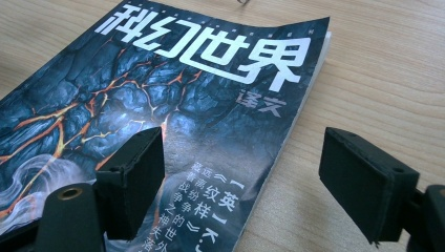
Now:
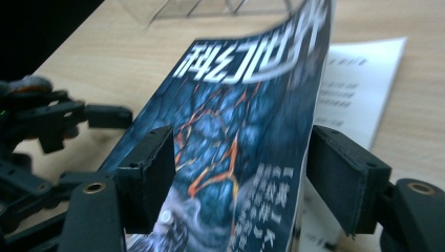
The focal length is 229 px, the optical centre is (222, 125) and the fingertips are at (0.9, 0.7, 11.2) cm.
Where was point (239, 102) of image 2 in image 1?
[173, 81]
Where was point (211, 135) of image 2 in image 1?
[133, 109]
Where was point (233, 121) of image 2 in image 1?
[164, 100]
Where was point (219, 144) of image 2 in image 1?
[144, 121]
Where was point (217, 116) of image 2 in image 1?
[144, 88]
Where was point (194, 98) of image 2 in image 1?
[118, 62]
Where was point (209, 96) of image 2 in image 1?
[136, 63]
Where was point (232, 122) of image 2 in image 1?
[162, 101]
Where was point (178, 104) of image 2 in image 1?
[96, 66]
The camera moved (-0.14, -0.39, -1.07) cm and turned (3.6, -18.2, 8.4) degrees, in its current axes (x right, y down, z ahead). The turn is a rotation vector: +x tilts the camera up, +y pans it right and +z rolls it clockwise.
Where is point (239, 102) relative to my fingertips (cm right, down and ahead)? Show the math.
In image 1: (173, 81)
Lens distortion: small
With the camera's turn undone = (173, 81) rotated by (-3.6, 18.2, -8.4) degrees = (242, 99)
Disparity in x = 242 - 239 = 3 px, too small to triangulate
Depth by eye ≈ 16.7 cm
Right of the camera = (x - centre x) × depth / focal length = (239 - 222) × 16.7 / 229 = 1.2 cm
Down from the camera = (y - centre y) × depth / focal length = (102 - 125) × 16.7 / 229 = -1.7 cm
Offset = (right, down, depth) - fingertips = (1.2, -1.7, 16.7) - (0.9, 0.7, 11.2) = (0.3, -2.4, 5.5) cm
Would the fingertips close on that exact spot? no
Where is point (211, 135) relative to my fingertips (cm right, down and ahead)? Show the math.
In image 1: (133, 109)
Lens distortion: small
With the camera's turn undone = (133, 109) rotated by (-3.6, 18.2, -8.4) degrees = (209, 131)
Disparity in y = 131 - 135 = -4 px, too small to triangulate
Depth by eye ≈ 16.2 cm
Right of the camera = (x - centre x) × depth / focal length = (211 - 222) × 16.2 / 229 = -0.8 cm
Down from the camera = (y - centre y) × depth / focal length = (135 - 125) × 16.2 / 229 = 0.7 cm
Offset = (right, down, depth) - fingertips = (-0.8, 0.7, 16.2) - (0.9, 0.7, 11.2) = (-1.7, 0.0, 5.0) cm
Would the fingertips close on that exact spot? no
